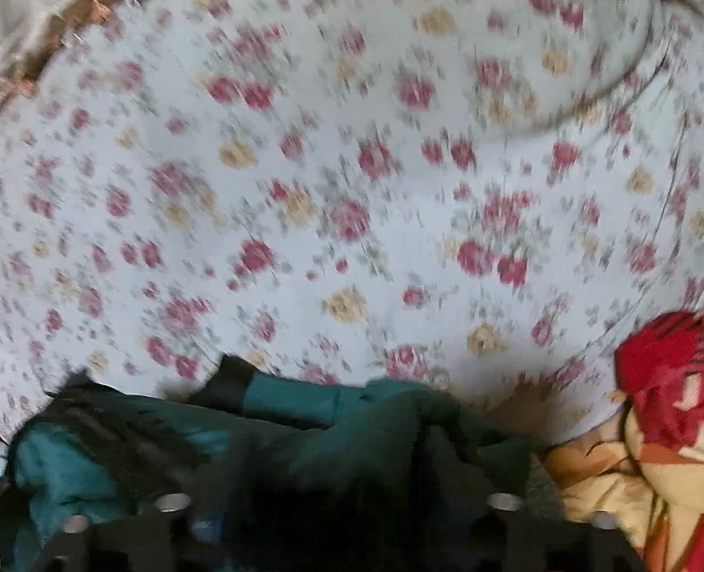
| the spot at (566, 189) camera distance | 9 inches |
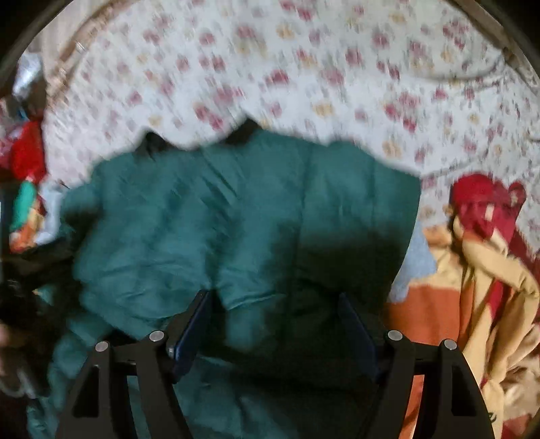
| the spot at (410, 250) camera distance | 7 inches |
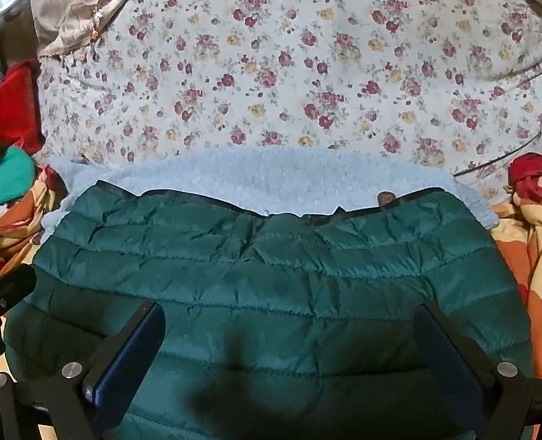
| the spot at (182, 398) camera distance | 6 inches |
